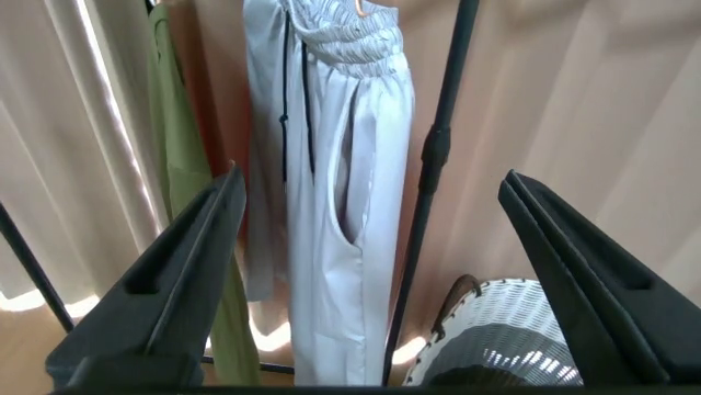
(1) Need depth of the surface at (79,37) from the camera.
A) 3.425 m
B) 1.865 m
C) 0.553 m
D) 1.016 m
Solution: C) 0.553 m
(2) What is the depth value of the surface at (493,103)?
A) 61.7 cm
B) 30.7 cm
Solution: A) 61.7 cm
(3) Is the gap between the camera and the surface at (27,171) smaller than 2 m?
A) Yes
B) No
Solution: A) Yes
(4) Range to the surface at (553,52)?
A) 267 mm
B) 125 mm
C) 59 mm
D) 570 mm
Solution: D) 570 mm
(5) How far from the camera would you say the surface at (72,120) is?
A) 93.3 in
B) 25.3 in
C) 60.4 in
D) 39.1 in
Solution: B) 25.3 in
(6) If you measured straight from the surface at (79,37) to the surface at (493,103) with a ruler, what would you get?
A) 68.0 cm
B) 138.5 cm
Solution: A) 68.0 cm
